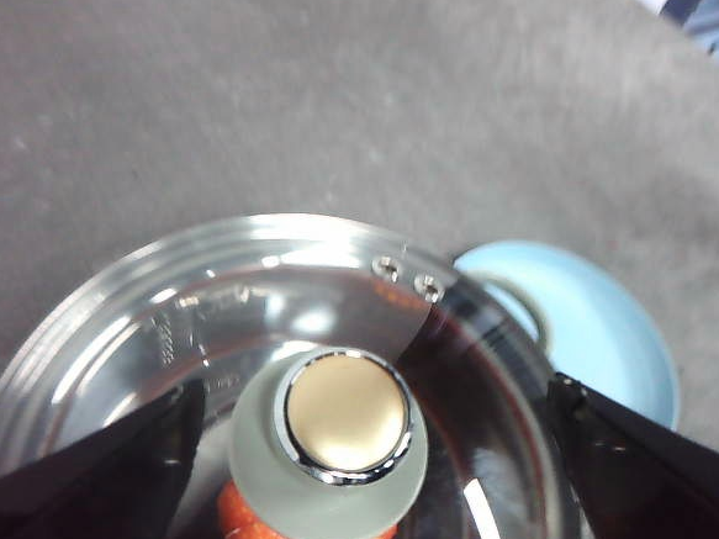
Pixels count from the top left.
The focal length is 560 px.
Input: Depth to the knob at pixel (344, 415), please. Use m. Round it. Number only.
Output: 0.18
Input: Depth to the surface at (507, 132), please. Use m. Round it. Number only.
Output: 0.61
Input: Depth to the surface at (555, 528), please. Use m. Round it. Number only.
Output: 0.24
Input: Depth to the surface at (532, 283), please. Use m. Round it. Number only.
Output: 0.48
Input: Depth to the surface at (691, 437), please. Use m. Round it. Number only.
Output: 0.44
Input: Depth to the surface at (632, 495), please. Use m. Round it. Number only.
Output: 0.10
